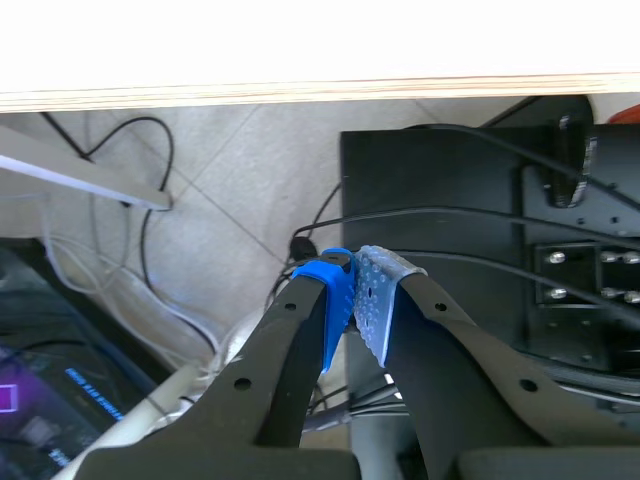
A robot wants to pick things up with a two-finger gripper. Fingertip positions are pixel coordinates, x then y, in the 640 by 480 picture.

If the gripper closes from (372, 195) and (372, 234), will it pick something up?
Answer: Yes

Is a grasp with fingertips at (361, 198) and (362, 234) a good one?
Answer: Yes

